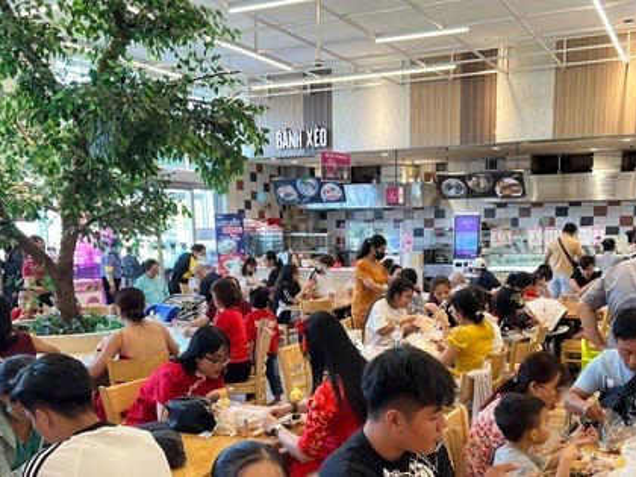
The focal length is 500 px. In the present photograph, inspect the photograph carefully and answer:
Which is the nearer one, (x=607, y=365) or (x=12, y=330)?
(x=607, y=365)

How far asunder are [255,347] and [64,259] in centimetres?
164

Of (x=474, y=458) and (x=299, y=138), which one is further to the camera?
(x=299, y=138)

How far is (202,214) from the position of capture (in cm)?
1180

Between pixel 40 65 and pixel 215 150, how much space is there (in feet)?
4.10

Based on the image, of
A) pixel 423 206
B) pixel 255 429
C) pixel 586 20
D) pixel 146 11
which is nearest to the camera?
pixel 255 429

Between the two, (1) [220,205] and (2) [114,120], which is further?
(1) [220,205]

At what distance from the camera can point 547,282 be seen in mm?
6267

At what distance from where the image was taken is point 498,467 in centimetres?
170

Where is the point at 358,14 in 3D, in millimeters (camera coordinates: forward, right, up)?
(7418, 605, 3320)

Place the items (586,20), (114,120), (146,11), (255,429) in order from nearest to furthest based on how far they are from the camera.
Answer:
(255,429) < (114,120) < (146,11) < (586,20)

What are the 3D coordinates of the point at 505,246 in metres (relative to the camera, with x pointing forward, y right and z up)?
(9.79, 3.77, -0.15)

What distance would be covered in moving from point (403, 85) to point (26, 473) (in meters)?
9.00

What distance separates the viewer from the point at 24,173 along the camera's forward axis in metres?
4.30

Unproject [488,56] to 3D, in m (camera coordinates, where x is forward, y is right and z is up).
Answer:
(8.39, 2.93, 3.13)

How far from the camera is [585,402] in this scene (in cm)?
209

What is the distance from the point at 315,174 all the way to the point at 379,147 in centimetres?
338

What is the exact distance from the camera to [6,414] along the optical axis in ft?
6.56

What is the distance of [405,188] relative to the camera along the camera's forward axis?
10335mm

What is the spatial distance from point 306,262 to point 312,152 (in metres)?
2.36

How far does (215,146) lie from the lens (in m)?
3.41

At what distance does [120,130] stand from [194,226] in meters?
8.37

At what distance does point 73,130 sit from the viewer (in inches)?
146
